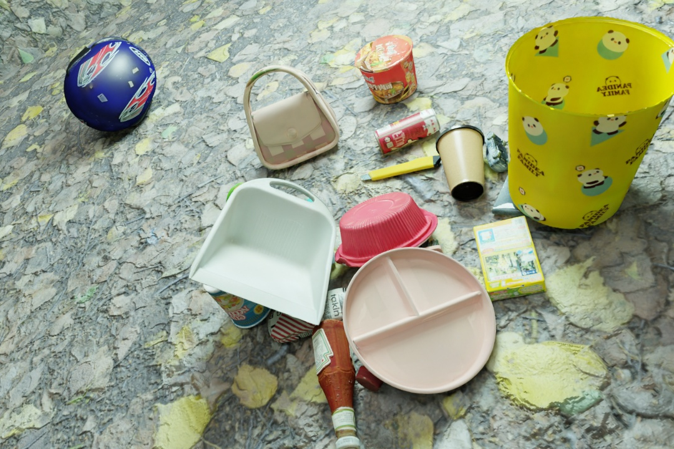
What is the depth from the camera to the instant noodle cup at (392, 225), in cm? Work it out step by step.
Edge pixels: (335, 253), (437, 217)
Real size across the view ≈ 19.0 cm
Apparent size = √((437 − 335)² + (253 − 217)²) = 108 px
Focal length ≈ 570 px
Depth = focal length × real size ÷ apparent size = 570 × 19.0 ÷ 108 = 100.3 cm
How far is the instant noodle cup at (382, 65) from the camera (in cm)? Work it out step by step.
Edge pixels: (387, 35), (387, 104)
Real size across the view ≈ 16.0 cm
Apparent size = 104 − 35 = 69 px
Depth = focal length × real size ÷ apparent size = 570 × 16.0 ÷ 69 = 132.2 cm
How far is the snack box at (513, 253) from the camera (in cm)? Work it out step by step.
Edge pixels: (500, 220), (518, 296)
Real size across the view ≈ 12.7 cm
Apparent size = √((518 − 500)² + (296 − 220)²) = 78 px
Depth = focal length × real size ÷ apparent size = 570 × 12.7 ÷ 78 = 92.8 cm
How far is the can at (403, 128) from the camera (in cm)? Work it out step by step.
Edge pixels: (378, 143), (437, 118)
Real size across the view ≈ 13.5 cm
Apparent size = √((437 − 378)² + (143 − 118)²) = 64 px
Depth = focal length × real size ÷ apparent size = 570 × 13.5 ÷ 64 = 120.2 cm
